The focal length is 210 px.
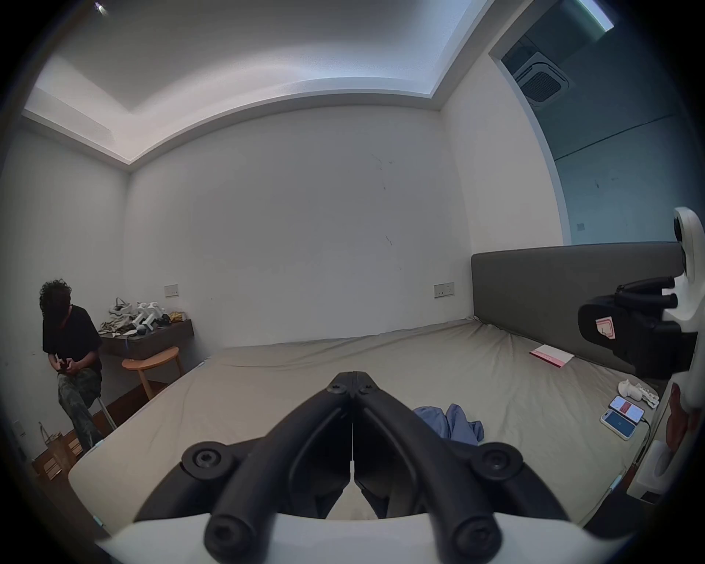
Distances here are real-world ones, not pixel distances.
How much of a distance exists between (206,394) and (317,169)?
1554 mm

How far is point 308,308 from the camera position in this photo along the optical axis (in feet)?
4.657

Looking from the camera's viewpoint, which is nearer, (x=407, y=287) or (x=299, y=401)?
(x=299, y=401)

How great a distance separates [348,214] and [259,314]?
953 mm

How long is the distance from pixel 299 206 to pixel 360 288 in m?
0.727

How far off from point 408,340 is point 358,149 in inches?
55.74

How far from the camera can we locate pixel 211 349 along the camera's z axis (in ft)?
4.532

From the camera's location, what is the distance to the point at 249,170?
1326 millimetres

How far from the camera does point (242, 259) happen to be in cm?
136.5

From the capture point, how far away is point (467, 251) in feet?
4.864

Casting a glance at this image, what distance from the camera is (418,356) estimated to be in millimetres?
1028

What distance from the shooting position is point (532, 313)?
86.8cm

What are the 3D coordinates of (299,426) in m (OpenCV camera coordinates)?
(-0.019, 0.052, 0.062)

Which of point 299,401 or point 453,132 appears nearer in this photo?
point 299,401

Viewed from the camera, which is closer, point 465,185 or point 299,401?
point 299,401

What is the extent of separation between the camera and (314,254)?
1402 mm

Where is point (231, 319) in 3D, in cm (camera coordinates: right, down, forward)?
(-90.6, 27.2, 138.2)

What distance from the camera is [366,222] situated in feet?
4.643

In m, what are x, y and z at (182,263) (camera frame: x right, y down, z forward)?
(-1.385, -0.158, 1.323)

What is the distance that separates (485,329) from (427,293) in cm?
50.0

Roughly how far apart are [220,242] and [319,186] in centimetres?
84.5
